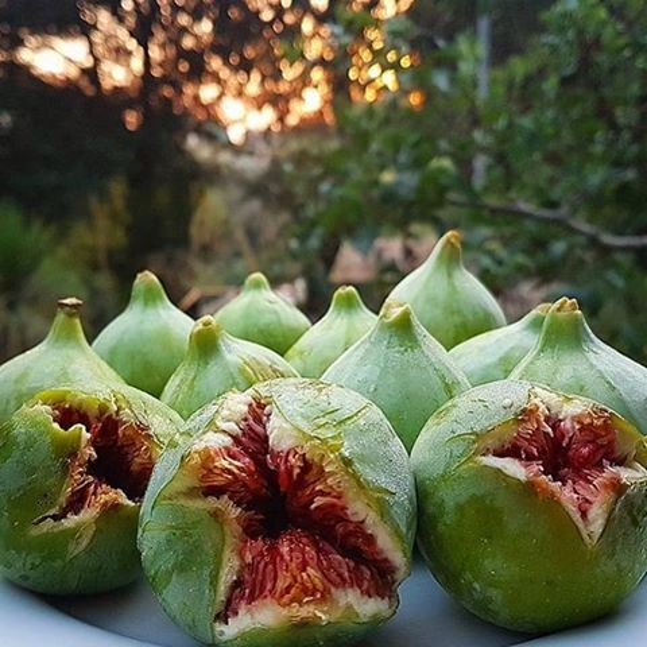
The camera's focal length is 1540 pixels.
Tell me how far into the scene the spot at pixel (287,479) sits, measured from the camera. (in meters)
About 0.384 m
How much distance separates the camera from the green fig located at (399,371)? (in meters)
About 0.445 m
So how much further back is the fig stem located at (68,324) than the spot at pixel (81,491), then? (in meters)
About 0.064 m
In this picture, how far from the camera is the spot at pixel (423,386)? (in meters)
About 0.443 m
Estimate depth: the spot at pixel (197,469). (in meters)
About 0.381 m
Measure the straight-line distance from the spot at pixel (423,386) to the spot at pixel (287,479). (in meters)
About 0.073 m
